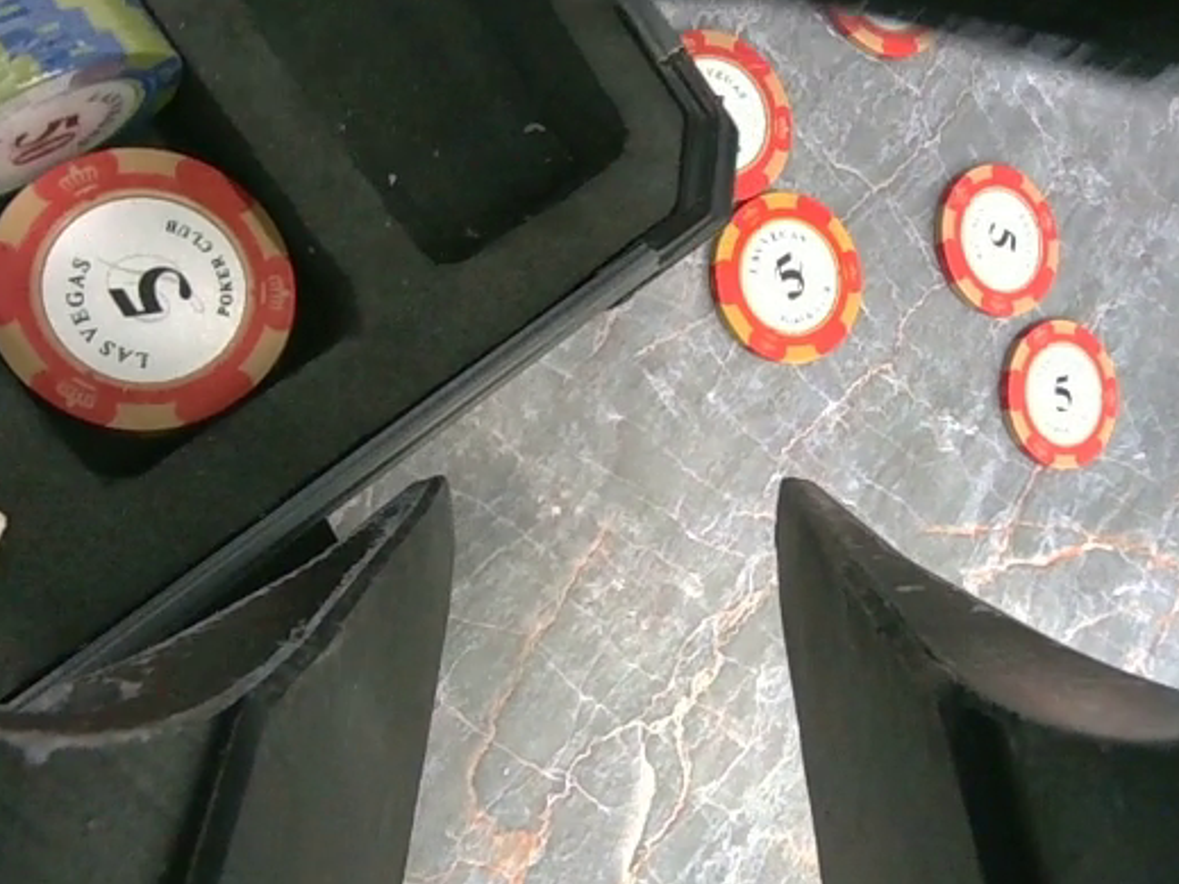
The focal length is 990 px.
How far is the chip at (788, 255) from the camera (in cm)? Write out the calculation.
Physical size ≈ 4.0 cm
Edge pixels: (788, 192), (788, 362)
Size in the image = 362 − 192 = 170 px
Distance = focal length × physical size ÷ size in the image = 990 × 4.0 ÷ 170 = 23.3 cm
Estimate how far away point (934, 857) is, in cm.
7.5
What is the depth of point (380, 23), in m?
0.162
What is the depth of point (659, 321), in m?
0.217
